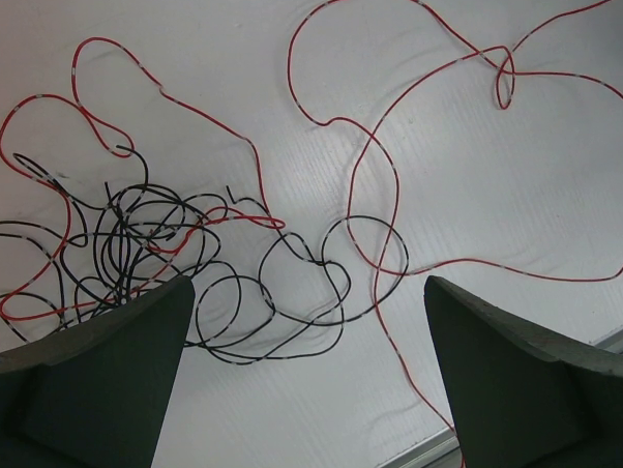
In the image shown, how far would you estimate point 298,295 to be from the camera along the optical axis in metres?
0.26

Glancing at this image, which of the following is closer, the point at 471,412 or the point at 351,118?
the point at 471,412

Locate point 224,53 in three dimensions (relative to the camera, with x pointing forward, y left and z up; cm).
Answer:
(23.6, 5.1, 10.5)

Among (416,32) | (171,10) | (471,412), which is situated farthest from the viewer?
(416,32)

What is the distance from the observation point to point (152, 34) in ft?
0.75

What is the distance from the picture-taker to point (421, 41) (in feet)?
0.83

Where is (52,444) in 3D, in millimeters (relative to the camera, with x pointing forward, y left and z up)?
(70, 46, -37)

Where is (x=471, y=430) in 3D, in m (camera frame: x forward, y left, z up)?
(0.107, -0.043, -0.052)

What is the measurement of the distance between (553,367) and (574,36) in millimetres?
281

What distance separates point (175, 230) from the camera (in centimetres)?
24.5

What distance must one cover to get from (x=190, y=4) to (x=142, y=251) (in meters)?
0.14

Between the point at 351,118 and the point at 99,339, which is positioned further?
the point at 351,118

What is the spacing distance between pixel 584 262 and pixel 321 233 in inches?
7.67

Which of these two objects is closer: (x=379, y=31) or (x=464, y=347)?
(x=464, y=347)

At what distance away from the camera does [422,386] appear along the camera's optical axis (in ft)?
0.93

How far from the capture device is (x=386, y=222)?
26.4 centimetres

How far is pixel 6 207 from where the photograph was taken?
0.23 metres

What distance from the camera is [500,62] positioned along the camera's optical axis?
26.1 cm

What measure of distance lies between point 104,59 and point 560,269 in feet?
1.07

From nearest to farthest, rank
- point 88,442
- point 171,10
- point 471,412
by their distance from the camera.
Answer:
point 88,442 < point 471,412 < point 171,10

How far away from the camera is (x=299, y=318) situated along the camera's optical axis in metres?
0.26

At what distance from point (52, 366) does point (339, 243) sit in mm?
202

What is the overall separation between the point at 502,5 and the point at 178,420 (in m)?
0.34
